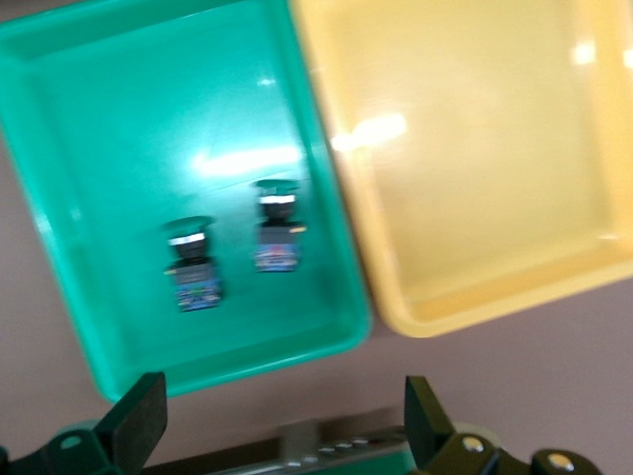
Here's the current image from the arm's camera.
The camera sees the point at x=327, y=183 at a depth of 347 millimeters.
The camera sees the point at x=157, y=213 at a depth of 367 millimeters.
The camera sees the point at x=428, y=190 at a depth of 372 millimeters.
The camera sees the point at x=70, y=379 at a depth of 386 millimeters.
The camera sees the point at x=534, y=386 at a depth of 405 millimeters.
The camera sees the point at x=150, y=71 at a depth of 348 millimeters.
